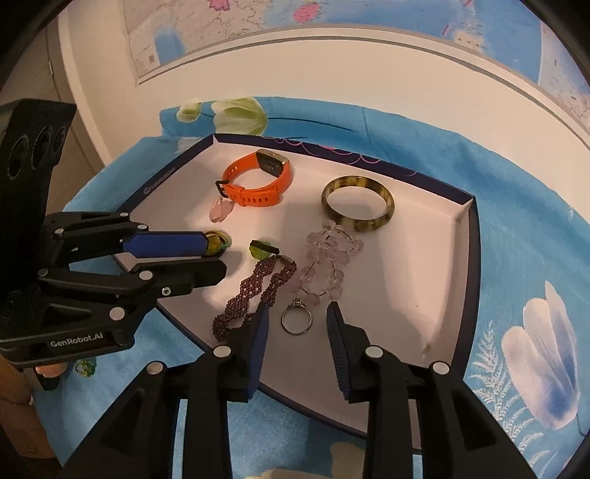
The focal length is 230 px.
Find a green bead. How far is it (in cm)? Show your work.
Position in the image: (260, 251)
Edges: (248, 247), (277, 254)
Apparent span = √((277 − 248)² + (254 − 247)²) = 30 px
Real span ≈ 2.2 cm
Distance from the camera = focal length × real span ÷ apparent span = 230 × 2.2 ÷ 30 = 16.9 cm
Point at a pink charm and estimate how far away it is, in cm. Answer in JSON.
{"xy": [221, 210], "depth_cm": 18.9}
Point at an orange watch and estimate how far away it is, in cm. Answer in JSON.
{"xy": [257, 181], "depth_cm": 21.4}
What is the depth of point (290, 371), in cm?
11.3
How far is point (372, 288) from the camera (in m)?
0.139
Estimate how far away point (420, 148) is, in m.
0.207
